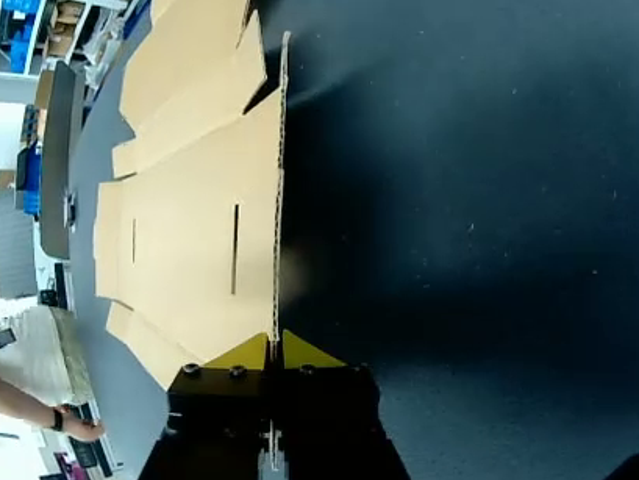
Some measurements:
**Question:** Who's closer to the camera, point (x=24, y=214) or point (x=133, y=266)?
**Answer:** Point (x=133, y=266).

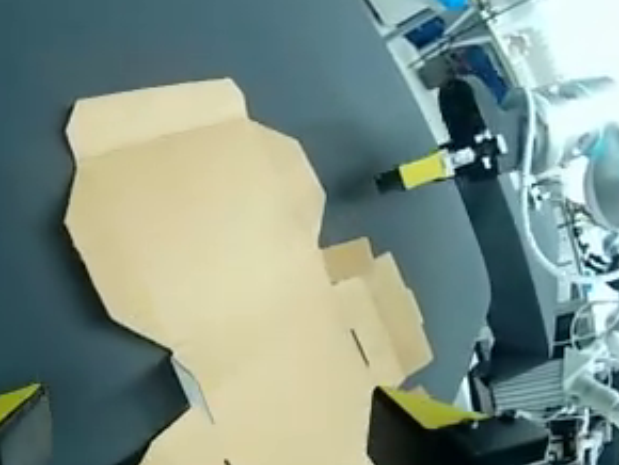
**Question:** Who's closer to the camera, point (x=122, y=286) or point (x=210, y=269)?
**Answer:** Point (x=122, y=286).

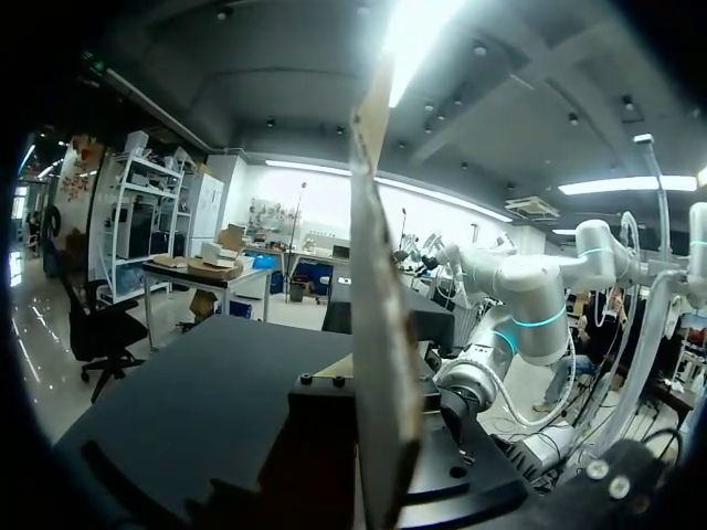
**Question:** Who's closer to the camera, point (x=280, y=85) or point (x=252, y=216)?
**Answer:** Point (x=280, y=85).

